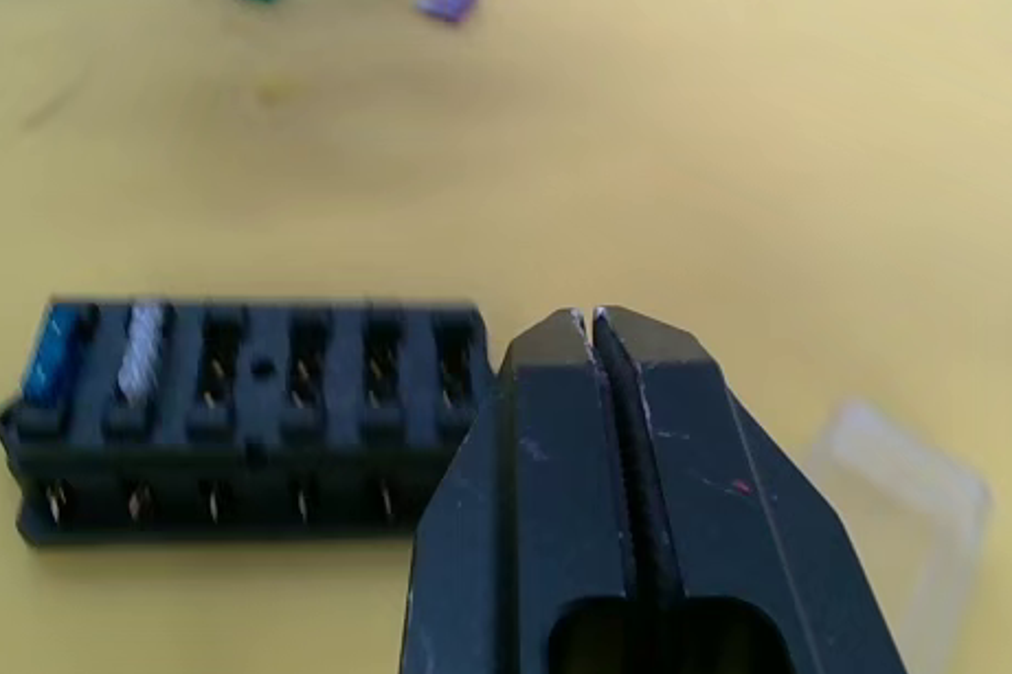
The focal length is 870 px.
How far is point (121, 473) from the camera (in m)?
0.162
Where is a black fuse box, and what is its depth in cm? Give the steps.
Location: (286, 420)
Opposite edges: (243, 304), (243, 538)
Apparent span = 538 - 304 = 234 px
Physical span ~ 4.8 cm
Depth = focal length * physical span / apparent span = 870 * 4.8 / 234 = 17.8 cm
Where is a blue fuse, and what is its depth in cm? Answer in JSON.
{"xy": [47, 378], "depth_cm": 16.3}
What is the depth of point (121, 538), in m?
0.172
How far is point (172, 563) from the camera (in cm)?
17.4
